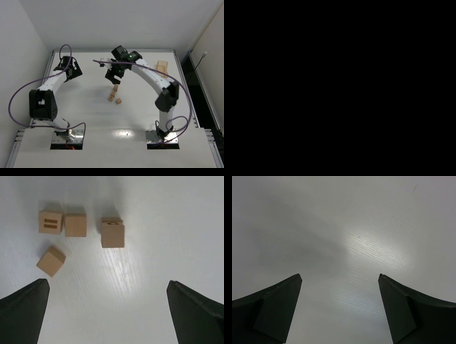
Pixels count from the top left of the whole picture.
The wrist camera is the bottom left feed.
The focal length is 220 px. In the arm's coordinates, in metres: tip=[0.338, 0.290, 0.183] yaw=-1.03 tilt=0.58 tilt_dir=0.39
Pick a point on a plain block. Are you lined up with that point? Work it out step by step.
Plain block: pixel (75, 225)
Spot straight below the gripper: (94, 232)
Offset right in the image ≈ -0.027 m
Offset up in the image ≈ 0.016 m
Image right, in the arm's axes = (cos(yaw), sin(yaw)) = (cos(-1.03), sin(-1.03)) = (0.515, -0.857)
Image up, in the arm's axes = (-sin(yaw), cos(yaw)) = (0.857, 0.515)
Move = offset right × image right + offset up × image up = -0.027 × (0.515, -0.857) + 0.016 × (0.857, 0.515) = (0.000, 0.031) m
Goal = tip + move = (0.338, 0.290) + (0.000, 0.031) = (0.338, 0.321) m
Distance to move = √(0.000² + 0.031²) = 0.031 m
Lined up (within 0.02 m)? 0.031 ≥ 0.02, so no
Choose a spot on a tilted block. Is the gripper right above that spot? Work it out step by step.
Tilted block: pixel (51, 261)
Spot straight below the gripper: (94, 232)
Offset right in the image ≈ -0.066 m
Offset up in the image ≈ -0.036 m
Image right, in the arm's axes = (cos(yaw), sin(yaw)) = (cos(-1.03), sin(-1.03)) = (0.515, -0.857)
Image up, in the arm's axes = (-sin(yaw), cos(yaw)) = (0.857, 0.515)
Move = offset right × image right + offset up × image up = -0.066 × (0.515, -0.857) + (-0.036) × (0.857, 0.515) = (-0.065, 0.038) m
Goal = tip + move = (0.338, 0.290) + (-0.065, 0.038) = (0.273, 0.328) m
Distance to move = √((-0.065)² + 0.038²) = 0.075 m
Lined up (within 0.02 m)? 0.075 ≥ 0.02, so no
